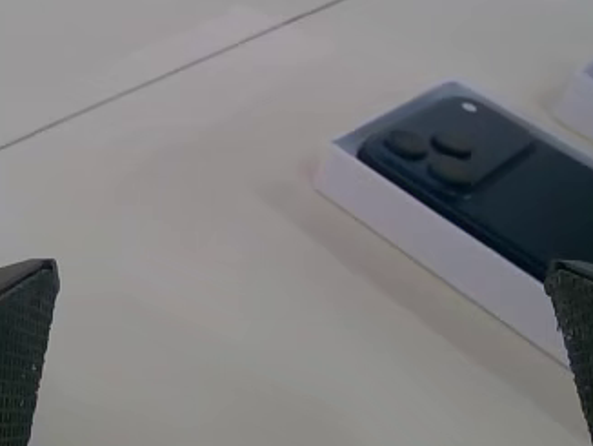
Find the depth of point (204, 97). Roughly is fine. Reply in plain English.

12 inches.

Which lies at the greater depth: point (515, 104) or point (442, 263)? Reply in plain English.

Point (515, 104) is the more distant one.

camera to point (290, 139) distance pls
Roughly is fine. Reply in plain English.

The camera is 11 inches from point (290, 139).

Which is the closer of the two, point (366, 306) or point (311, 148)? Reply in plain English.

I'd say point (366, 306).

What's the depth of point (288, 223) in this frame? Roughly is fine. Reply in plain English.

Depth: 10 inches.

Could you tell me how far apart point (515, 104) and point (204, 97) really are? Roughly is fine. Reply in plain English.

Around 6 inches, point to point.

